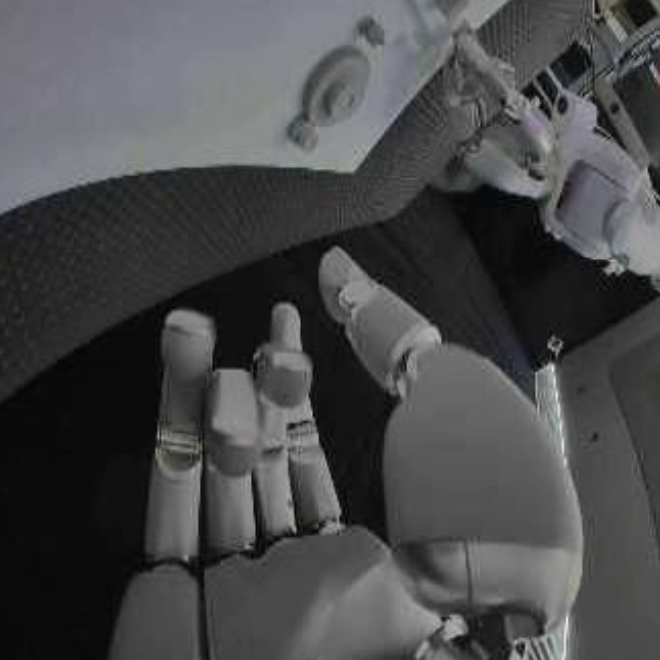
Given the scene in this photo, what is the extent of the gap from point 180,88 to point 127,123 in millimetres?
31

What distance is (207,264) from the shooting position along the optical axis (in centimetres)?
28.9

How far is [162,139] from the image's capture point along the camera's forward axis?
0.132 m

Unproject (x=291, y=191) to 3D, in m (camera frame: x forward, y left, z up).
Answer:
(0.301, 0.044, 0.127)

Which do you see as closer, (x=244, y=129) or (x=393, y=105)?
(x=244, y=129)

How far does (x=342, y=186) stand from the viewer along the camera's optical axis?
1.289 feet

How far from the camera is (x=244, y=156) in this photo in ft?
0.654

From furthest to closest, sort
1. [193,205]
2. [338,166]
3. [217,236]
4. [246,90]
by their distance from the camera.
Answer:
[338,166], [217,236], [193,205], [246,90]

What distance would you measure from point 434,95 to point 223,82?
1.004ft

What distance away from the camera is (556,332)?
3206mm

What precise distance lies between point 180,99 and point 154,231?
0.094 m

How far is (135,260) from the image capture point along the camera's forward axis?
7.49 inches

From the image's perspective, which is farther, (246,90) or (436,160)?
(436,160)

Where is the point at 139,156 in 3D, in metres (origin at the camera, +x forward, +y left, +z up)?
(0.128, 0.108, 0.082)

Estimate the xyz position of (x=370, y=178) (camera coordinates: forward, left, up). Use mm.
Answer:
(437, -66, 203)

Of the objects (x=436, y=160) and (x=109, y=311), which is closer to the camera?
(x=109, y=311)

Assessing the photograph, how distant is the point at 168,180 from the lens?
16.2cm

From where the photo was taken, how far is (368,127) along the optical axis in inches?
11.46

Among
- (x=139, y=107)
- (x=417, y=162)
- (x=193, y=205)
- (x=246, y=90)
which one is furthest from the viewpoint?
(x=417, y=162)

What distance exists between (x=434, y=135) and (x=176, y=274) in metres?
0.461

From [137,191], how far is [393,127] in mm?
310

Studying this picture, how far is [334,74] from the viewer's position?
17.0 cm
